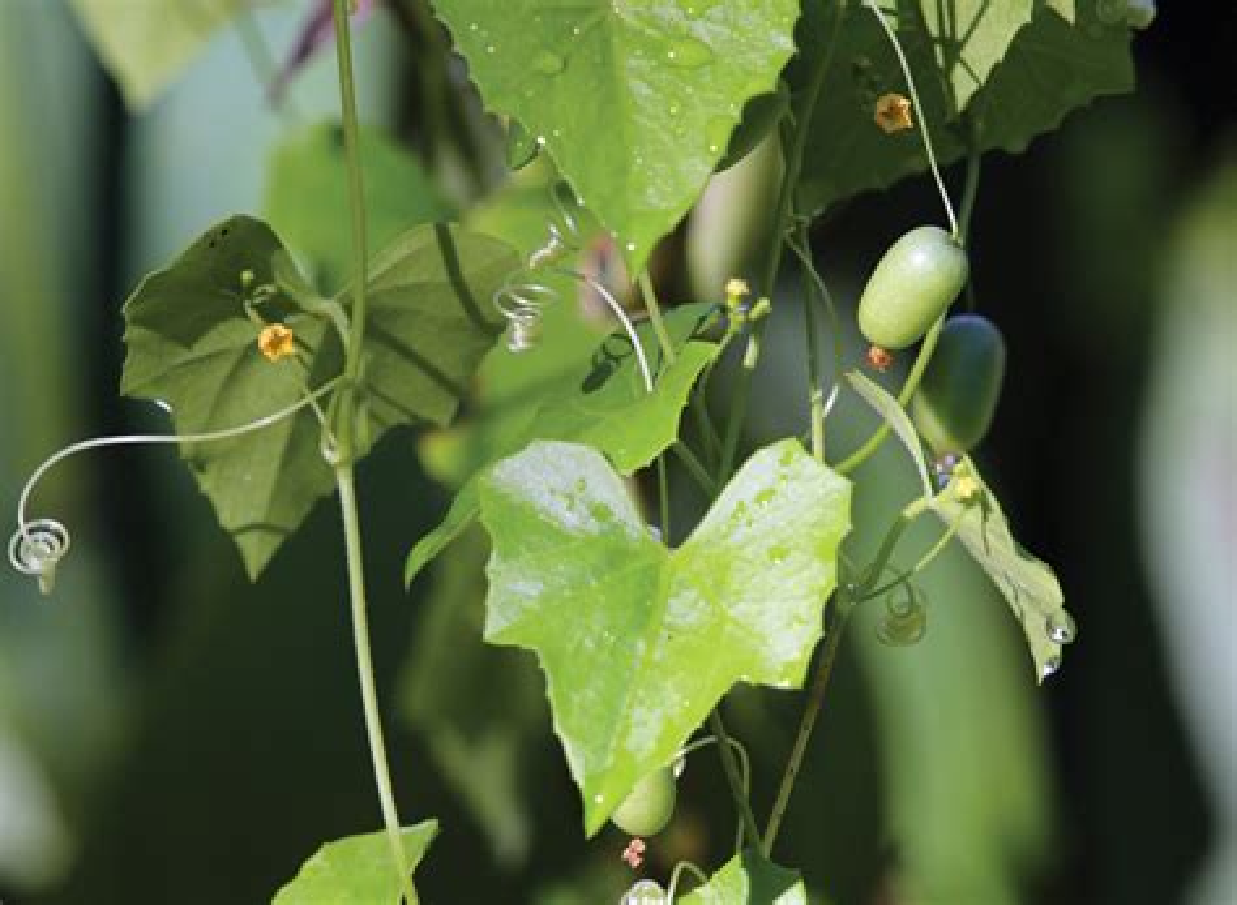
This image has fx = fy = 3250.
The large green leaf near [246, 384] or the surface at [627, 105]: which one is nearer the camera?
The surface at [627, 105].
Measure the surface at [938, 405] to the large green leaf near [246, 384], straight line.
About 105 millimeters.
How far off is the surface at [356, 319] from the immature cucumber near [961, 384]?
About 91 millimeters.
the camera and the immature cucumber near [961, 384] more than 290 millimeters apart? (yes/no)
Yes.
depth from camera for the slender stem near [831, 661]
About 456 millimeters.
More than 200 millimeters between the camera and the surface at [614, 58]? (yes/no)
Yes.
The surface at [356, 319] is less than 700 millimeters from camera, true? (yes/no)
Yes.
